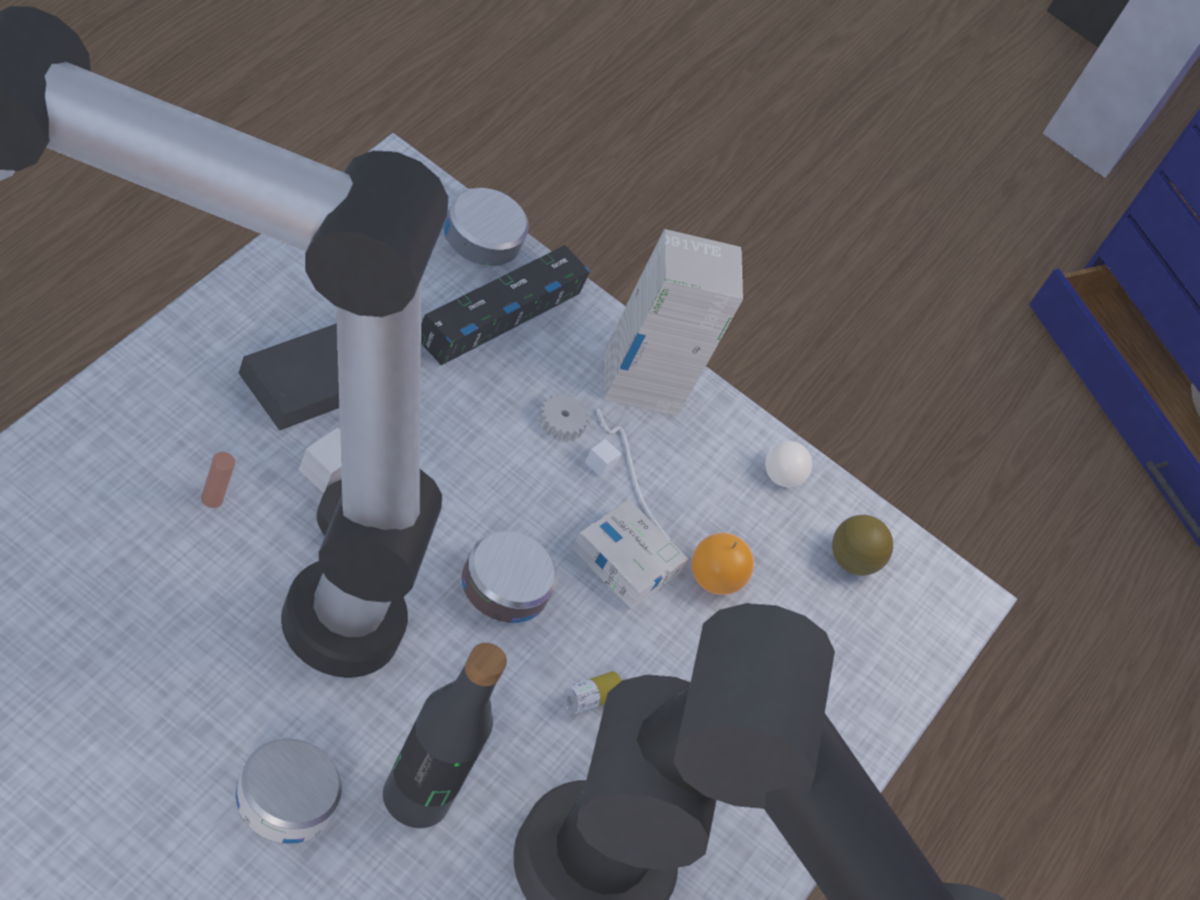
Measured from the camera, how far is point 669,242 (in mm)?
2181

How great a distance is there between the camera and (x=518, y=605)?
2.063 meters

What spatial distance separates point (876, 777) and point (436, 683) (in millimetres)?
427

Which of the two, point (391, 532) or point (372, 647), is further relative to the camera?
point (372, 647)

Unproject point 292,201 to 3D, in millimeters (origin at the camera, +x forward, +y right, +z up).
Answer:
(1627, -222, 179)

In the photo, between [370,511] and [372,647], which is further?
[372,647]

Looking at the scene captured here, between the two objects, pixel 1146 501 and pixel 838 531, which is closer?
pixel 838 531

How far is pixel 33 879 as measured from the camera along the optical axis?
1796mm

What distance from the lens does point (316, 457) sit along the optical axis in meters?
2.090

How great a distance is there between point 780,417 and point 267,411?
1.330 meters

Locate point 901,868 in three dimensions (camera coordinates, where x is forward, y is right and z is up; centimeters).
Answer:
(172.1, 23.0, -31.9)

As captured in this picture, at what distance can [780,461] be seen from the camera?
2.263 m

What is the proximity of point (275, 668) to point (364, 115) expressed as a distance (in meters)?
1.624

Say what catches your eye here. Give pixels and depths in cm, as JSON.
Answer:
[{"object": "bottle", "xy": [445, 742], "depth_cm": 182.4}, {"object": "box", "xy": [672, 322], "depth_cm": 219.4}]

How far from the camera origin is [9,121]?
1.634 metres

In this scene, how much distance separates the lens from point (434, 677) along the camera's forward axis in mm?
2028

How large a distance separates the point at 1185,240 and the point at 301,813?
80.69 inches

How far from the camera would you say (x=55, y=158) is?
10.494ft
